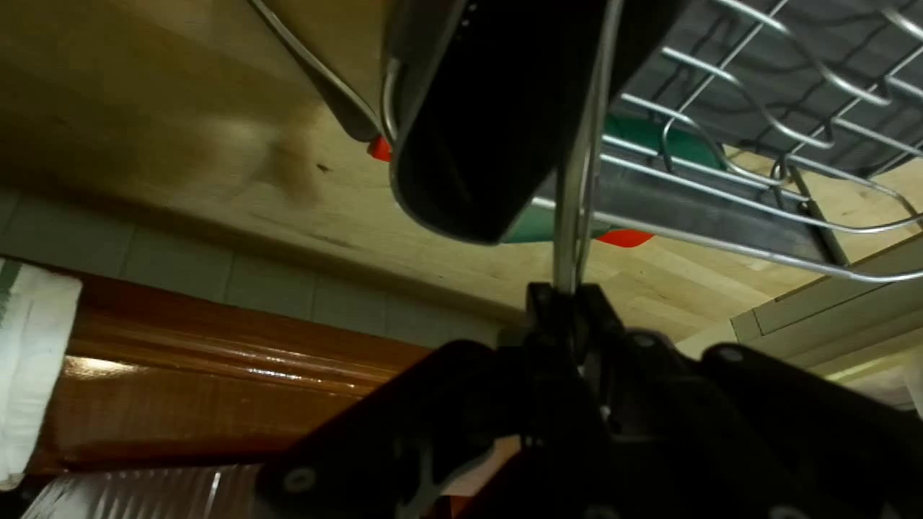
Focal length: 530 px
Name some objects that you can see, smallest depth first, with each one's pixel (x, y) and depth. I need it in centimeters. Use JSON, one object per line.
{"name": "white cloth", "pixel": [38, 305], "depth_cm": 23.7}
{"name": "gray drip tray", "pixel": [628, 189], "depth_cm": 27.5}
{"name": "brown wooden furniture", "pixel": [149, 376], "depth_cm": 28.3}
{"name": "green plastic object", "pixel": [535, 224], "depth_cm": 29.6}
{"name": "metal wire dish rack", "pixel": [742, 99], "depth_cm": 30.7}

